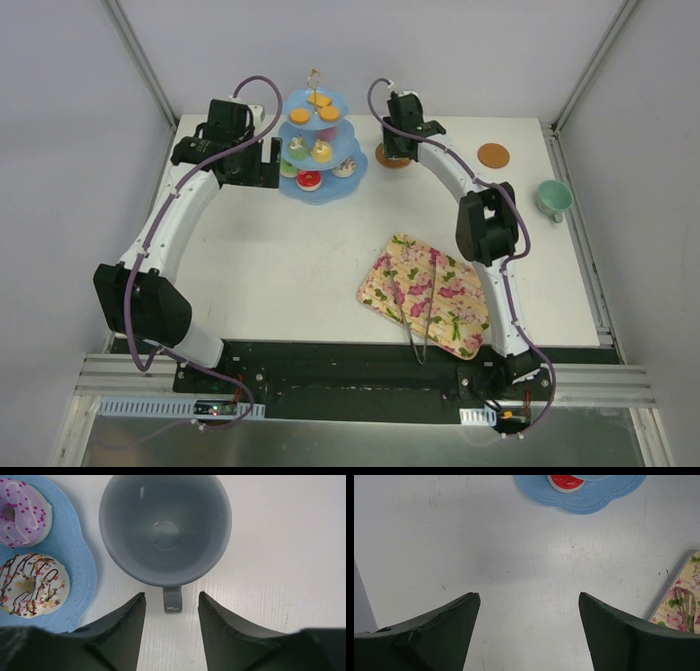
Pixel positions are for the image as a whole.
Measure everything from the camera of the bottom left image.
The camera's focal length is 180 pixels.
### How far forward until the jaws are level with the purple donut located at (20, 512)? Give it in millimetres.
77 millimetres

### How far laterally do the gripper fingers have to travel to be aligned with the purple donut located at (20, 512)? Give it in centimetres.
15.0 centimetres to the left

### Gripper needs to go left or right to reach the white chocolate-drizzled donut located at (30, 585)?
left

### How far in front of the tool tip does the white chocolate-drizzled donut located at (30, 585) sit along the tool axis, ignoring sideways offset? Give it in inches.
1.1 inches

